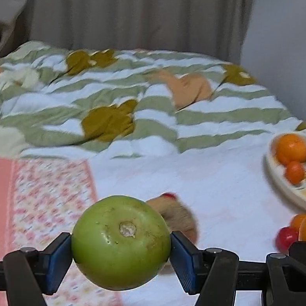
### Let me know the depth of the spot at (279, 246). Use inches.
About 12.9 in.

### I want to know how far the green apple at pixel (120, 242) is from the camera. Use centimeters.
Around 12.8 cm.

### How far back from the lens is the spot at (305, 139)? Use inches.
The depth is 19.8 in.

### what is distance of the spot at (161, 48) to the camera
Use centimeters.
Estimated at 151.0 cm.

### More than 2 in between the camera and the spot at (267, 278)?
Yes.

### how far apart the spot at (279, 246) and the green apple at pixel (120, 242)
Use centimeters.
Roughly 27.5 cm.

